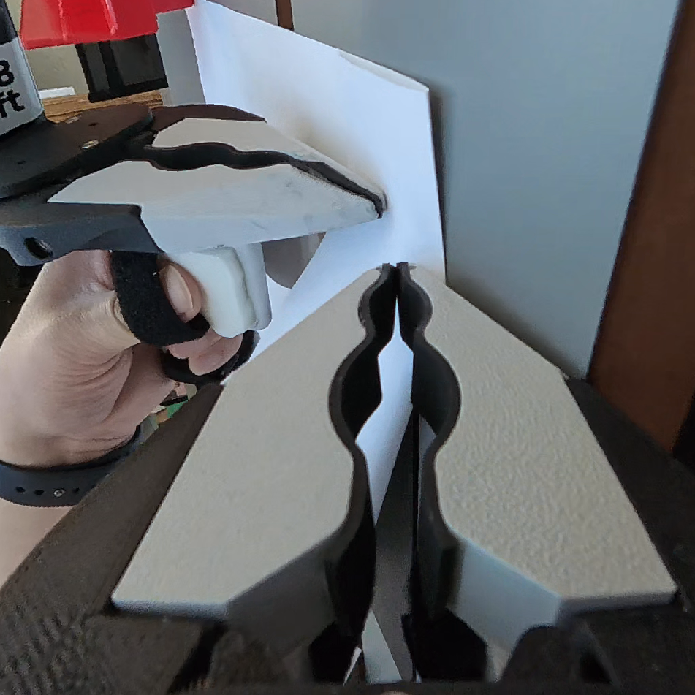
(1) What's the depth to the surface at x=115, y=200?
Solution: approximately 0.173 metres
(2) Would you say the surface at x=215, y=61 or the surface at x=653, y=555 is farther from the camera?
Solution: the surface at x=215, y=61
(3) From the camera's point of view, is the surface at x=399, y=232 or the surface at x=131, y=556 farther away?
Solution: the surface at x=399, y=232
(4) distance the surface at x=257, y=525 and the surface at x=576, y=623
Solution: approximately 0.038 metres
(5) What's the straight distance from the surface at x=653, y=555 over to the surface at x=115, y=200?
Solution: approximately 0.161 metres
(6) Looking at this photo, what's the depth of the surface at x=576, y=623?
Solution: approximately 0.062 metres
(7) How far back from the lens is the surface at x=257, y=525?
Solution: approximately 0.075 metres
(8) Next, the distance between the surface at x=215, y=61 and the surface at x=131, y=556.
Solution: approximately 0.349 metres
